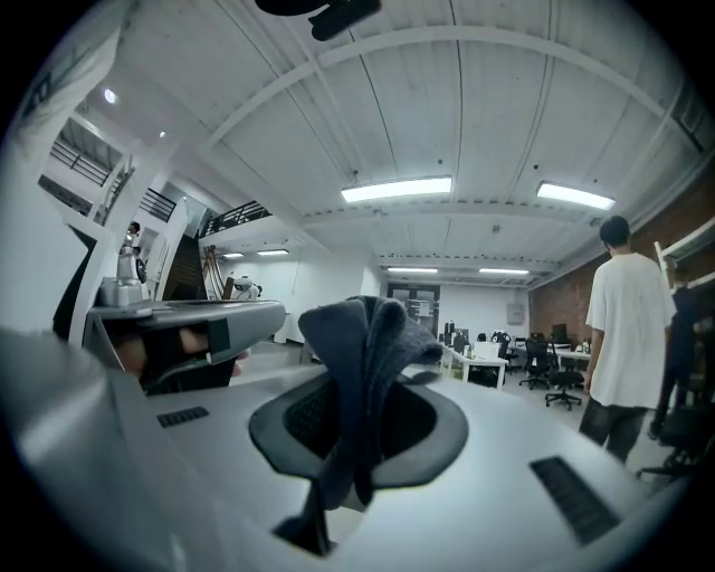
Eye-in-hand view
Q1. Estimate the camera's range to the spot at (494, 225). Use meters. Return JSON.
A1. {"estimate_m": 2.36}

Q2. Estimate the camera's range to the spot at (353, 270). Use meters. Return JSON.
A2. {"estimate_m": 3.86}

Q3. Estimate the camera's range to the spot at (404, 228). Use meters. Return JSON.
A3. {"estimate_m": 3.06}

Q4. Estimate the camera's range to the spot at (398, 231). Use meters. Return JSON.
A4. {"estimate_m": 3.20}

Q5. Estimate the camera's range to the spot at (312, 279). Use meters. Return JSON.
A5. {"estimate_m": 4.20}

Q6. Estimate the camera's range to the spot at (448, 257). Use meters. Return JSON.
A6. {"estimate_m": 3.93}

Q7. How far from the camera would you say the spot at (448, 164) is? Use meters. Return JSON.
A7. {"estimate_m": 1.56}

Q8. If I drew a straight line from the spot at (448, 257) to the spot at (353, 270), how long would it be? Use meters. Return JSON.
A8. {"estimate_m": 2.38}

